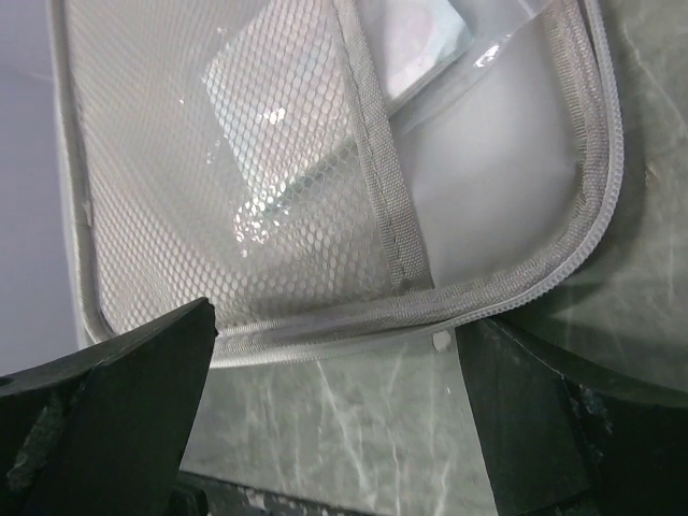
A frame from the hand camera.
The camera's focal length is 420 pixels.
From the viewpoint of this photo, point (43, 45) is 28.8 in away.
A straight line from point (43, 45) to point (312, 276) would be 34.4 in long.
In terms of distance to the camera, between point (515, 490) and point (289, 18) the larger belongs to point (289, 18).
